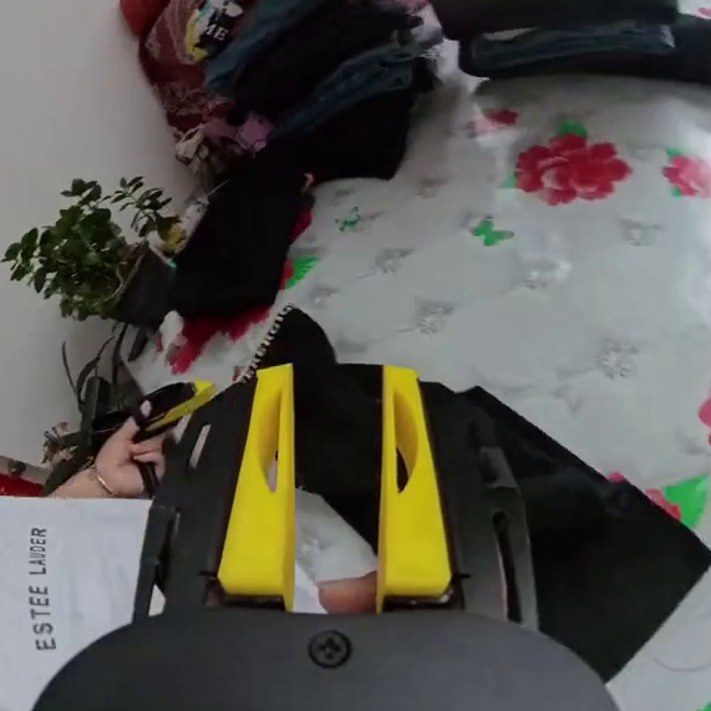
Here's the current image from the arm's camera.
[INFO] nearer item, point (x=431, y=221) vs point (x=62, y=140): point (x=431, y=221)
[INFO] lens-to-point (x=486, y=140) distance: 522 mm
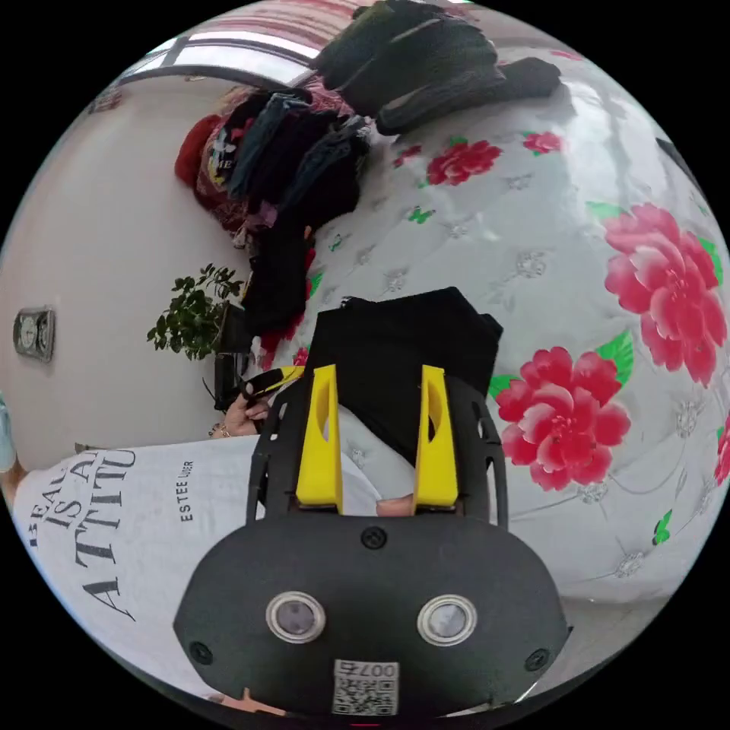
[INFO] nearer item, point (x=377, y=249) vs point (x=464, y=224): point (x=464, y=224)
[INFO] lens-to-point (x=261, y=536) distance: 43 mm
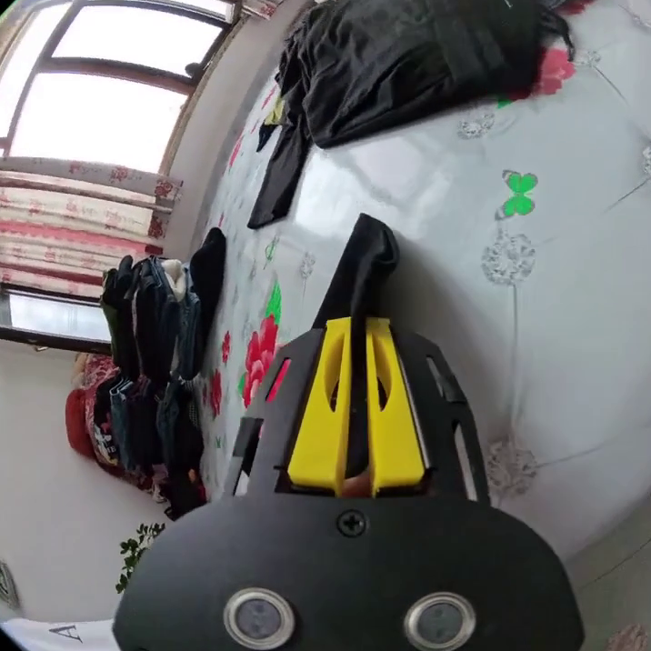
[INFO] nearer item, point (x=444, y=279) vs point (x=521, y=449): point (x=521, y=449)
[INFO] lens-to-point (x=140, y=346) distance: 778 mm
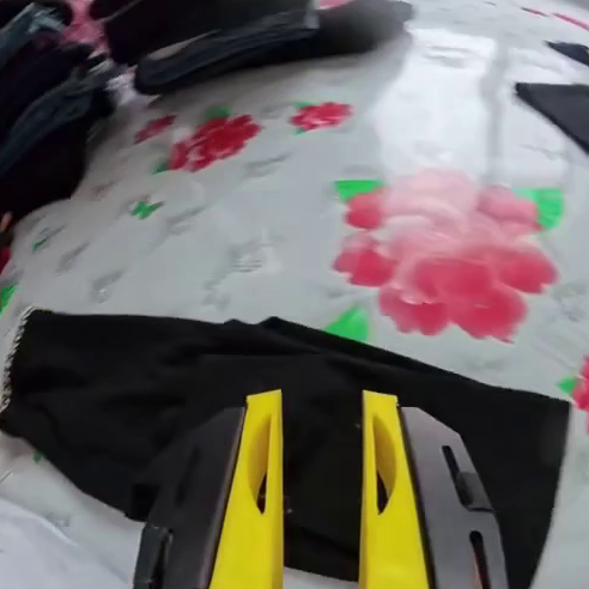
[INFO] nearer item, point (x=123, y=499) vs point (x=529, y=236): point (x=123, y=499)
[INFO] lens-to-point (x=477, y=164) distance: 385 mm
